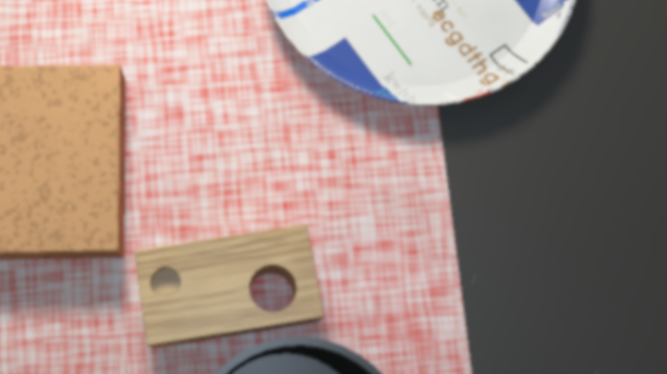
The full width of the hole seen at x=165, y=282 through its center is 0.6 inches.
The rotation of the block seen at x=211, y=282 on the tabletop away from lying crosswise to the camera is 10 deg.
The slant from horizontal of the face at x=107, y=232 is 1 deg.
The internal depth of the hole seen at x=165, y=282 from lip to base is 0.2 inches.
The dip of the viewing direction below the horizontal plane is 74 deg.
